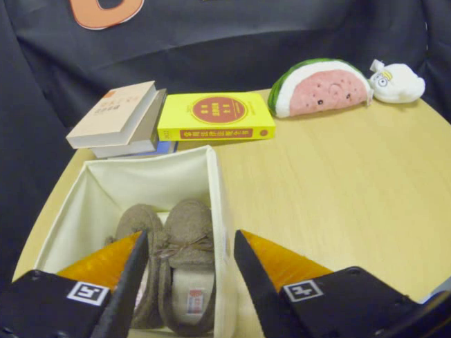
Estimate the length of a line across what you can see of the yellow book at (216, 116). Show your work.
Actual size: about 25.9 cm
Edge pixels: (159, 118), (270, 115)
Apparent size = sqrt((270 - 159)^2 + (118 - 115)^2) = 111 px
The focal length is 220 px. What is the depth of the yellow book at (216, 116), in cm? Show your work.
Distance = focal length * actual size / apparent size = 220 * 25.9 / 111 = 51.3 cm
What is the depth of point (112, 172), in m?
0.290
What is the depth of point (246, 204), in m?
0.346
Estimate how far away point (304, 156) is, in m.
0.418
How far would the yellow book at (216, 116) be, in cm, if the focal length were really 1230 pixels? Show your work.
Distance = focal length * actual size / apparent size = 1230 * 25.9 / 111 = 287.0 cm
